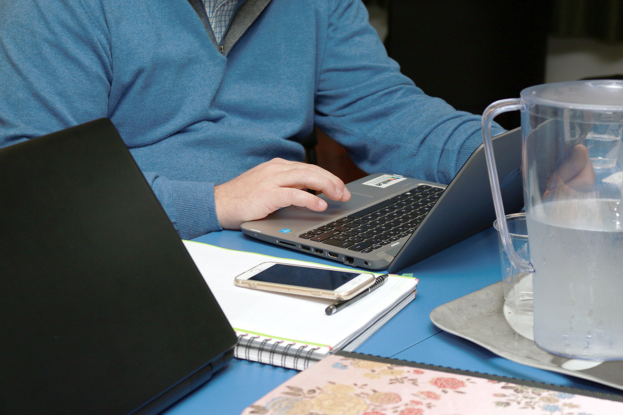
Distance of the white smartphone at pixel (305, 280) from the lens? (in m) 0.903 m
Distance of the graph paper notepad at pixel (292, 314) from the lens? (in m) 0.862 m
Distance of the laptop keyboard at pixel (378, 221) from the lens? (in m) 1.132 m
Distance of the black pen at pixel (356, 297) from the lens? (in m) 0.882 m
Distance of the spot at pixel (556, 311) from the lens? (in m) 0.761 m
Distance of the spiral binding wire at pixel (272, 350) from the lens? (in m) 0.813 m
